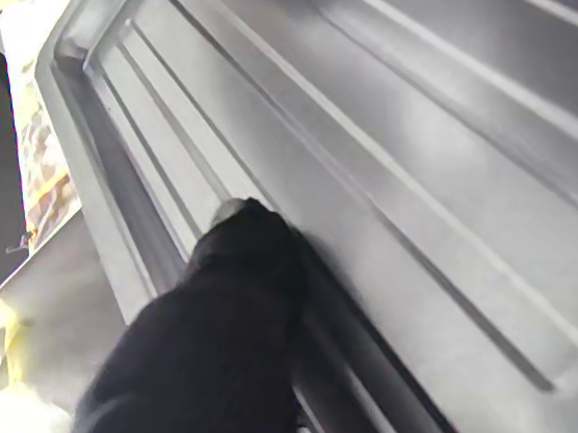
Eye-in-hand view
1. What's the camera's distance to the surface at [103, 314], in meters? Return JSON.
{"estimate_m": 0.934}
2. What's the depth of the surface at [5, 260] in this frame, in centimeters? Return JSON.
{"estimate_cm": 360.8}
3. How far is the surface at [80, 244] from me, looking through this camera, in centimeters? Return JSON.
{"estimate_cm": 102.4}
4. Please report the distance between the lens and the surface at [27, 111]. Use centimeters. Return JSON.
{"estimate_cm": 200.9}
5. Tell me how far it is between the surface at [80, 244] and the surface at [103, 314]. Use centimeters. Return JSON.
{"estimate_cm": 15.3}
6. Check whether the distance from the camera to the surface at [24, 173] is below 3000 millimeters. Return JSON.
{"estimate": true}
